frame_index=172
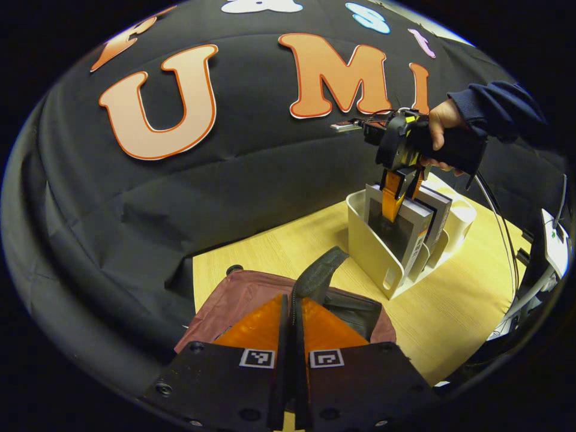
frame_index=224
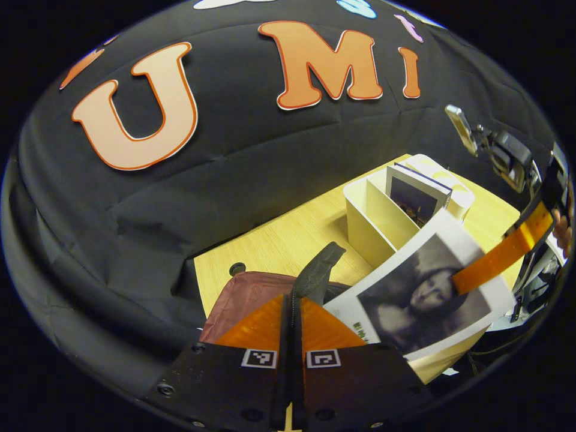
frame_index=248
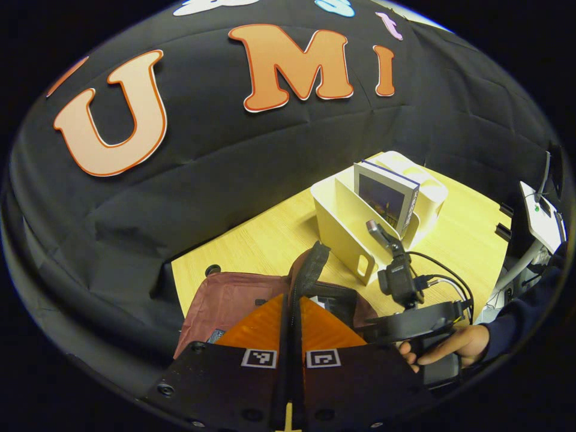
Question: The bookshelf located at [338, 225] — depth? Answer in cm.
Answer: 40.2 cm

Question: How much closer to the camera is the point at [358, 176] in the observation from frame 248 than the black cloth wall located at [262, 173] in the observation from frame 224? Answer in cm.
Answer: 7.2 cm

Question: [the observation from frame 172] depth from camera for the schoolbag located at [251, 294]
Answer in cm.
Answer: 36.3 cm

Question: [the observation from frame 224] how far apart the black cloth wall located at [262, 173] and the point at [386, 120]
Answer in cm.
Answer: 50.9 cm

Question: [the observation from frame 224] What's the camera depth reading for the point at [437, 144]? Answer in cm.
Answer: 84.4 cm

